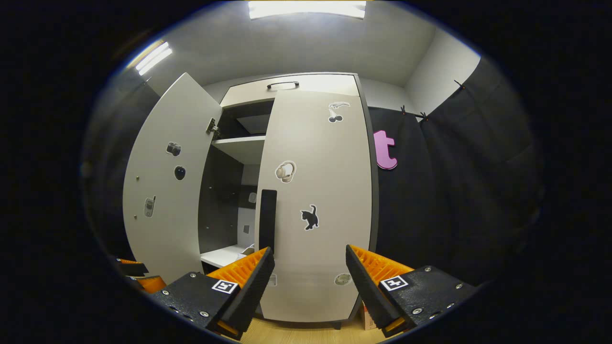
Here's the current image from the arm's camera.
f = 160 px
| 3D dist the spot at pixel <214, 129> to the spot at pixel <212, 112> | 7.2 cm |
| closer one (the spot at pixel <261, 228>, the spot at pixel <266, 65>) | The spot at pixel <261, 228> |
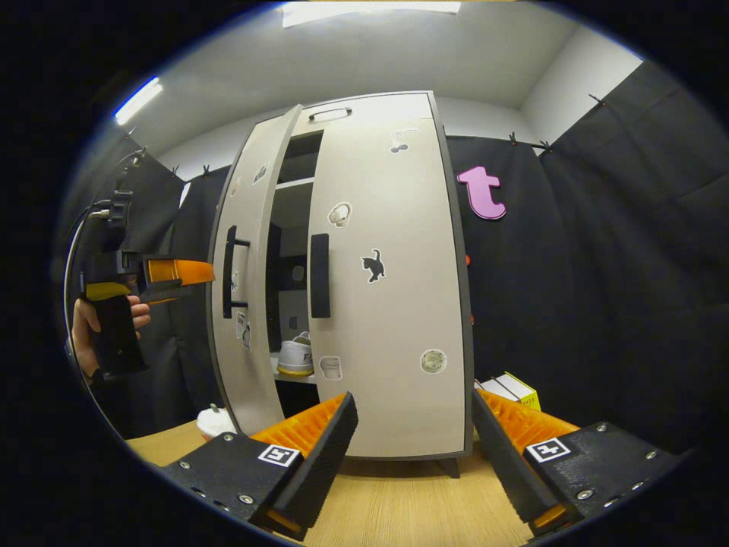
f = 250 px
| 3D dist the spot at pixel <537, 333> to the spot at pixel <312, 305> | 78.9 cm |
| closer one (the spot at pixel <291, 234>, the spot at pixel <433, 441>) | The spot at pixel <433, 441> |
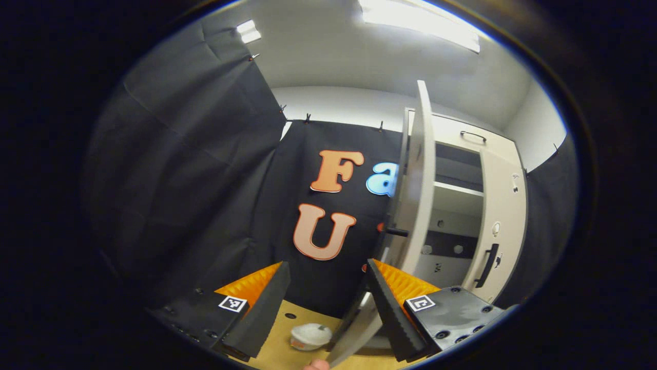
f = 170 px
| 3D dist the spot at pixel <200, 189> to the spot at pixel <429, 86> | 256.8 cm |
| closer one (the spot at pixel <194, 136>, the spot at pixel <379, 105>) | The spot at pixel <194, 136> |
